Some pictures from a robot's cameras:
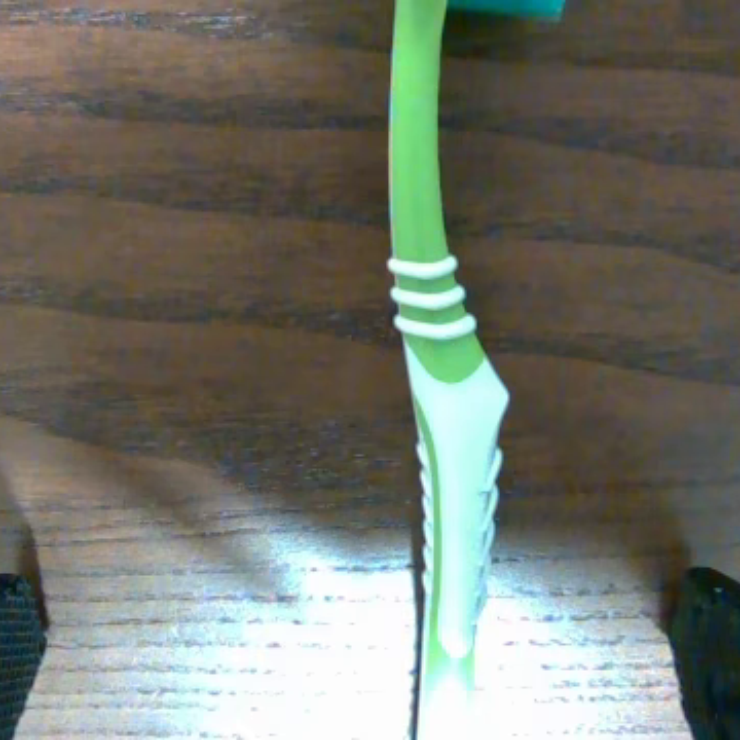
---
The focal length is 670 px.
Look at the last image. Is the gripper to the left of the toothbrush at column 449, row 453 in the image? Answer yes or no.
Yes.
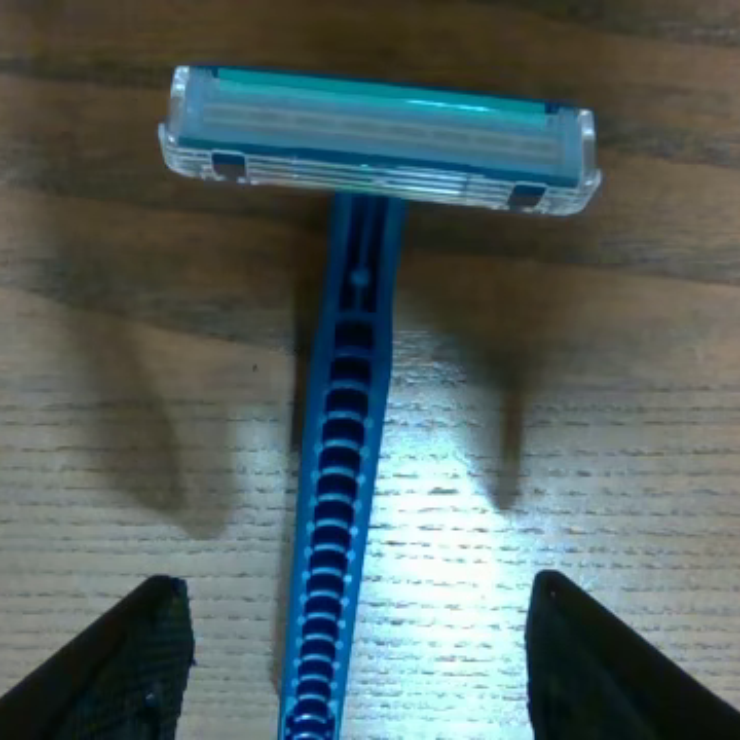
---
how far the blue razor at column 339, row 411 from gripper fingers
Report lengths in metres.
0.029 metres.
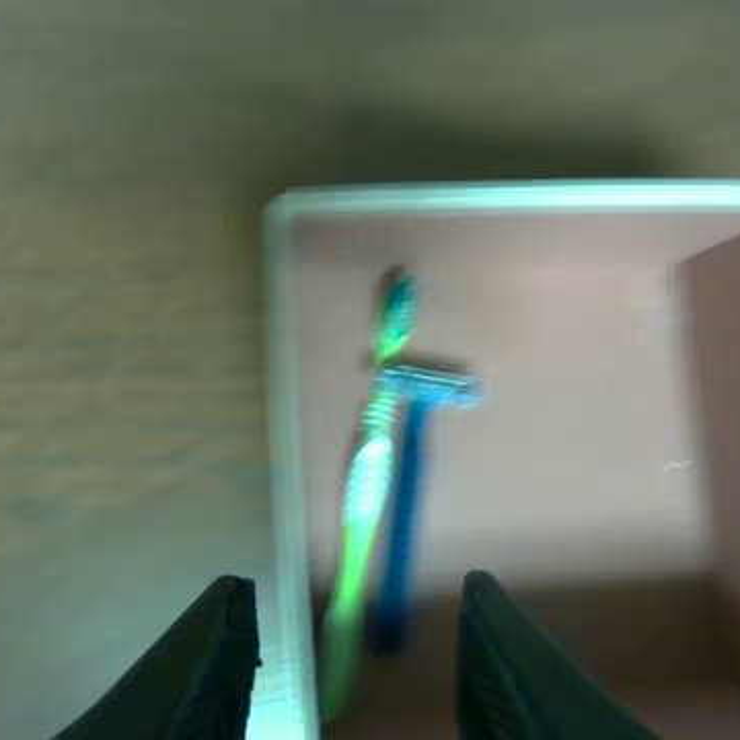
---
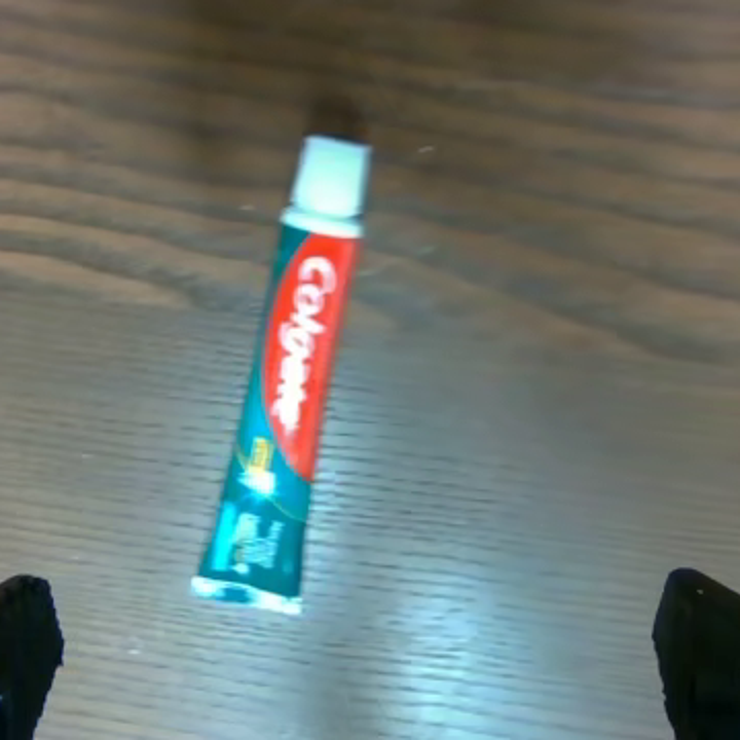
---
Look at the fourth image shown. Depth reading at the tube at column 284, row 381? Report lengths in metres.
0.181 metres.
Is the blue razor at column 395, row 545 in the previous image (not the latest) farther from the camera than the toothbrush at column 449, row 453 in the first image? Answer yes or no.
Yes.
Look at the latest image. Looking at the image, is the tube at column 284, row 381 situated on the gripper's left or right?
Left.
